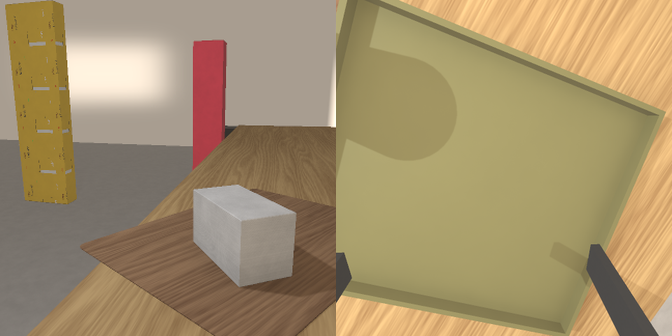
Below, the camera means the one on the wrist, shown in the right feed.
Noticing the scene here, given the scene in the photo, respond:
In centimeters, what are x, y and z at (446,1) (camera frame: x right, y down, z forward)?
(-4.6, -13.3, 19.3)

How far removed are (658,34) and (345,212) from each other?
32.3 centimetres

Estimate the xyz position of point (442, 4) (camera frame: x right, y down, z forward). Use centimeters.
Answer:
(-5.0, -13.2, 19.3)

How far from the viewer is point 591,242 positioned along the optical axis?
0.826 feet

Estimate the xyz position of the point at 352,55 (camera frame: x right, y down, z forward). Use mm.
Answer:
(-118, -88, 186)

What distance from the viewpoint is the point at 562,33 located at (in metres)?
0.212

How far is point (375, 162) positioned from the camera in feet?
0.666

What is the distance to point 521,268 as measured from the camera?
244 mm

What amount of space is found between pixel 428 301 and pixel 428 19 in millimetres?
242

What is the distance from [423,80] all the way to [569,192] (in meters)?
0.166

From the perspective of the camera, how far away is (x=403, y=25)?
0.188 meters

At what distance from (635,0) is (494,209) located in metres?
0.224

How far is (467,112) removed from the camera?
0.681 ft

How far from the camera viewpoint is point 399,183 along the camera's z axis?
20.9 centimetres

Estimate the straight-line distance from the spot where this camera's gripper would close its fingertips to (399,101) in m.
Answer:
0.149

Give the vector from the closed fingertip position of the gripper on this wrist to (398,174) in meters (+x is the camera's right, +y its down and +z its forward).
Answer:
(-0.076, -0.037, 0.098)

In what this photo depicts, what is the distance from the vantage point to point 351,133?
19.6 cm

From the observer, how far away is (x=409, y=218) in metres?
0.217

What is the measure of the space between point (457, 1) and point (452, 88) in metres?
0.068

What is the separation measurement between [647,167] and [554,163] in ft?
0.327
